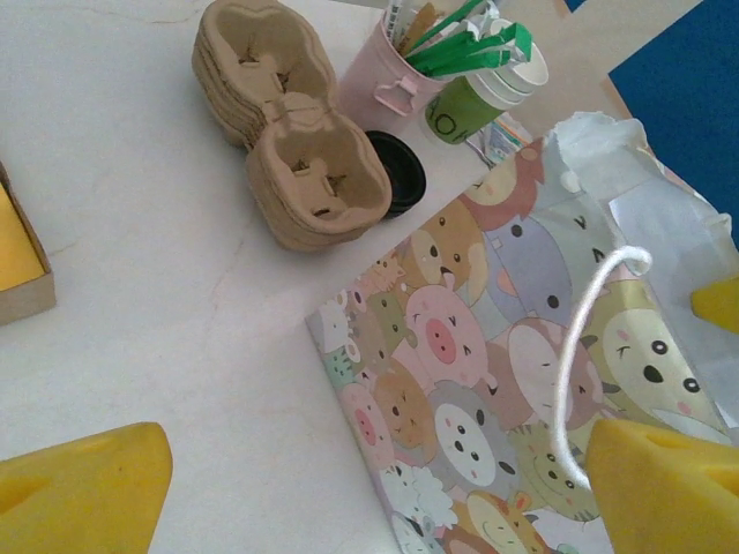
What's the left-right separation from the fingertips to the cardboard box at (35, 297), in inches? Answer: Left: 8.0 in.
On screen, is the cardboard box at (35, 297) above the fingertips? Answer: Yep.
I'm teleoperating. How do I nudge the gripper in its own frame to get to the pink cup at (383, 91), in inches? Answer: Right: 0.3 in, up: 1.7 in and forward: 16.2 in.
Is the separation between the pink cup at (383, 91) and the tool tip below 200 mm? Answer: Nope.
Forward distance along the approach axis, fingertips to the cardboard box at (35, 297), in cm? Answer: Approx. 16.5 cm.
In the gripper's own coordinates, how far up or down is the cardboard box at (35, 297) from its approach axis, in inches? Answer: Down: 2.2 in.
